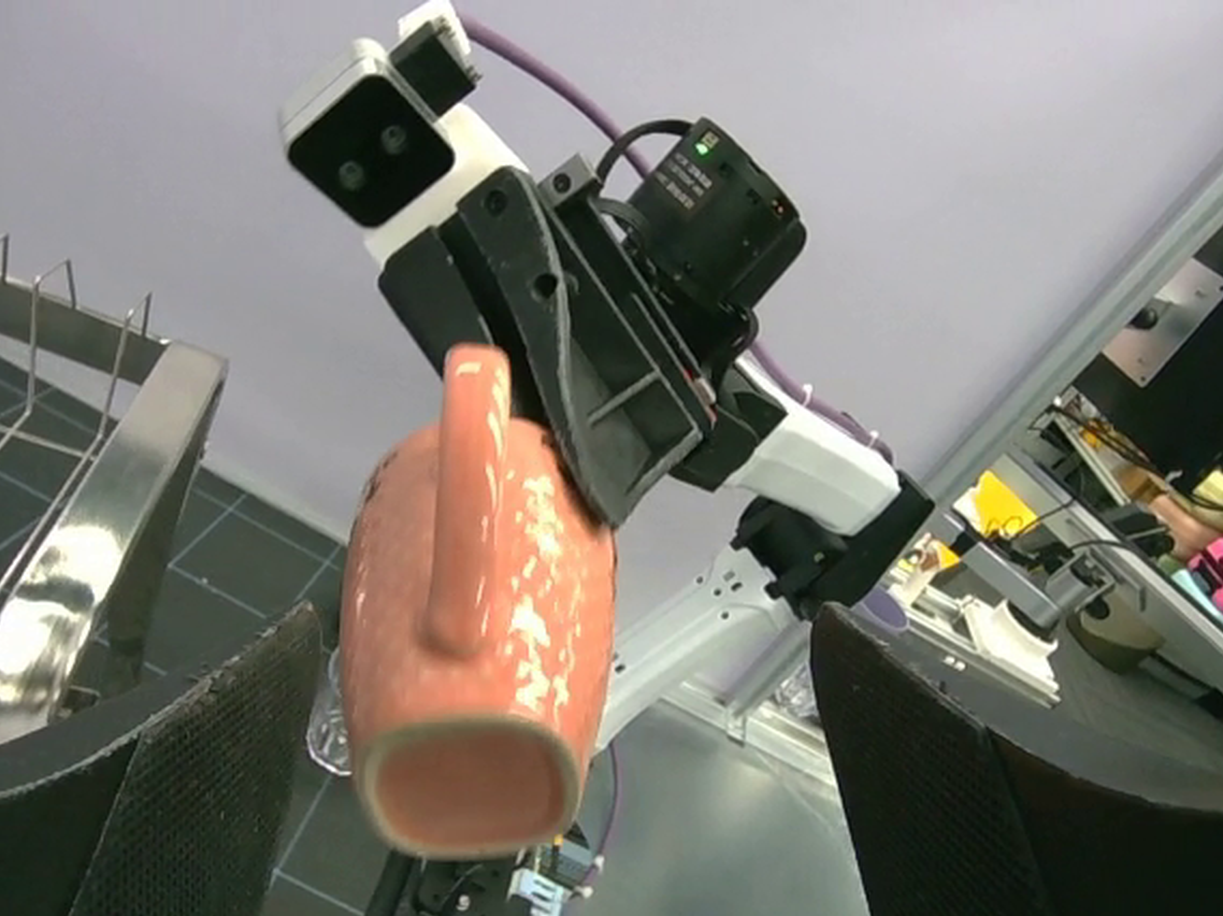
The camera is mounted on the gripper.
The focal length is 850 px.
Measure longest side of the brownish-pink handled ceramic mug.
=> ~10.4 cm
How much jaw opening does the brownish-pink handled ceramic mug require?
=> ~5.9 cm
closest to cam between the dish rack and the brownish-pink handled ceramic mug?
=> the brownish-pink handled ceramic mug
